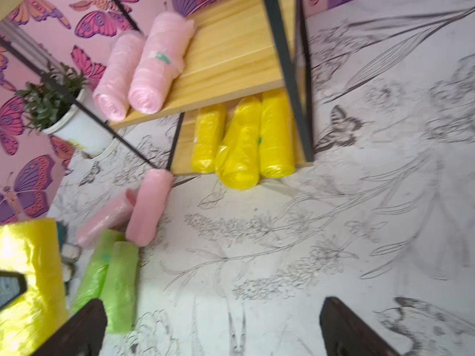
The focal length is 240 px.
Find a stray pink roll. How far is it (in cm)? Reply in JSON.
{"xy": [112, 89], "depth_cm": 33.1}
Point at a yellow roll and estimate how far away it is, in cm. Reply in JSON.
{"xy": [21, 246], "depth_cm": 20.5}
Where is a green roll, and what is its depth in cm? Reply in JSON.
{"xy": [90, 287], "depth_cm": 42.5}
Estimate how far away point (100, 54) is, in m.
0.75
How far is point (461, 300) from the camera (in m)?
0.24
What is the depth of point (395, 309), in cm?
26.2
